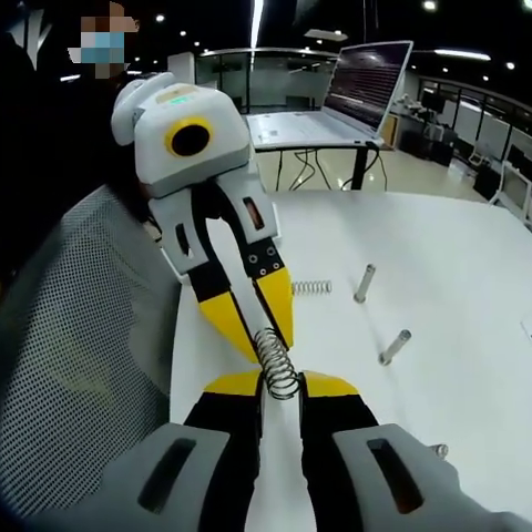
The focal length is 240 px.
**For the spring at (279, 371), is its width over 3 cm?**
no

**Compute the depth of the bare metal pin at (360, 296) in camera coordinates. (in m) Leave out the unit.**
0.292

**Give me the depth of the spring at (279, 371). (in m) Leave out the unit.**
0.114

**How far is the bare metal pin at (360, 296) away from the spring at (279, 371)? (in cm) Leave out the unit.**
20.9

